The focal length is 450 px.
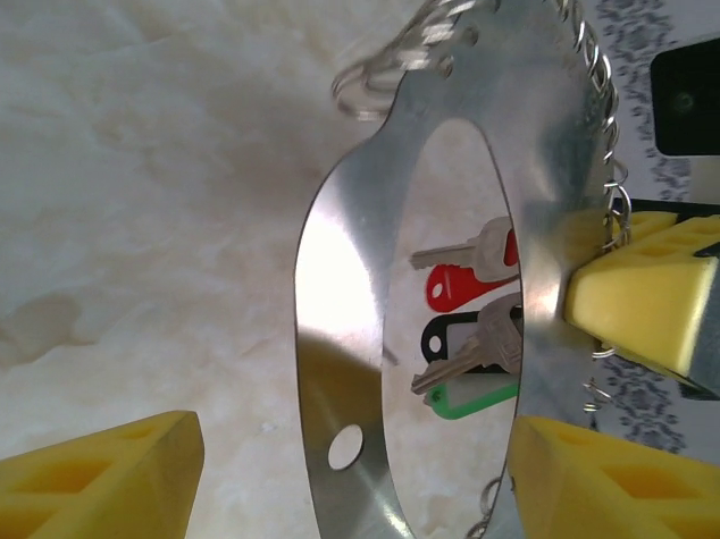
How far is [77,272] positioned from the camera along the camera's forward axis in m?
0.207

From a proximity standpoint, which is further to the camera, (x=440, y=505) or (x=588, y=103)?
(x=440, y=505)

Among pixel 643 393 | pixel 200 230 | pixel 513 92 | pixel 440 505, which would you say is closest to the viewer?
pixel 513 92

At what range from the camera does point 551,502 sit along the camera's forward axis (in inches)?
3.02

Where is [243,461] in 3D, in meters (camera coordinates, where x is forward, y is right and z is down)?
(0.244, -0.064, 0.106)

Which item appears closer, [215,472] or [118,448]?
[118,448]

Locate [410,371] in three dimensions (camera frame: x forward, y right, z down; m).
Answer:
(0.376, 0.042, 0.086)

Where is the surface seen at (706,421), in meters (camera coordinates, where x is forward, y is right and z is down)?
(0.591, 0.459, 0.201)

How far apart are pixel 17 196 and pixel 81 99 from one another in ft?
0.217

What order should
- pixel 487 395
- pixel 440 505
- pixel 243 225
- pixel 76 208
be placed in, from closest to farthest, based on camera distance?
pixel 487 395, pixel 76 208, pixel 243 225, pixel 440 505

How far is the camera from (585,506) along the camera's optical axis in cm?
6.6

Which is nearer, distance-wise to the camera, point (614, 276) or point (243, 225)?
point (614, 276)

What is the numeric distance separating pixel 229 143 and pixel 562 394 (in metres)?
0.249

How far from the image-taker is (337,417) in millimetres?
89

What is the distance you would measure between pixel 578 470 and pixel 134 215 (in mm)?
235

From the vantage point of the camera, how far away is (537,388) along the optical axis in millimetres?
132

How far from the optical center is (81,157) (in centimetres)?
22.2

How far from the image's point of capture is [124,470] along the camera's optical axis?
67 mm

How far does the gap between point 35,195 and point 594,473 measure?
23.9cm

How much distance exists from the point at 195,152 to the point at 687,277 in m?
0.255

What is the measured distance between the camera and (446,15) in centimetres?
8.7

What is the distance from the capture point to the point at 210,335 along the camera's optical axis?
25.0cm

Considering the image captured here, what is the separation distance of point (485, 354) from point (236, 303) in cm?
16.4
